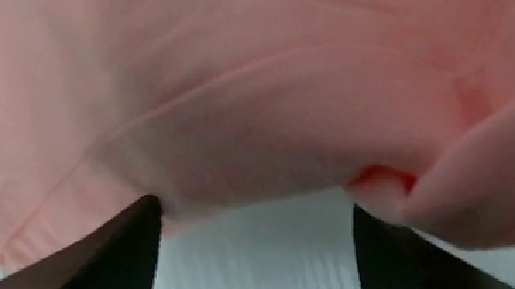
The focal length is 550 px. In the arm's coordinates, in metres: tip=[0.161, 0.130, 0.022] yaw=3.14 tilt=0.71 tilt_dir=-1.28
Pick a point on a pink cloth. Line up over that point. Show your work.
Pink cloth: at (428, 6)
Spot straight below the gripper: (268, 193)
Gap right in the picture ≈ 0.042 m
Gap up in the picture ≈ 0.052 m
Picture right, in the arm's axes = (cos(yaw), sin(yaw)) = (cos(3.14), sin(3.14)) = (-1.000, 0.002)
Picture up, in the arm's axes = (-sin(yaw), cos(yaw)) = (-0.002, -1.000)
Move = gap right * picture right + gap up * picture up = 0.042 * (-1.000, 0.002) + 0.052 * (-0.002, -1.000) = (-0.042, -0.052) m
Goal = tip + move = (0.161, 0.130) + (-0.042, -0.052) = (0.119, 0.078) m
Length of the move = sqrt((-0.042)^2 + (-0.052)^2) = 0.067 m
Lined up already (within 0.02 m)? 0.067 >= 0.02, so no
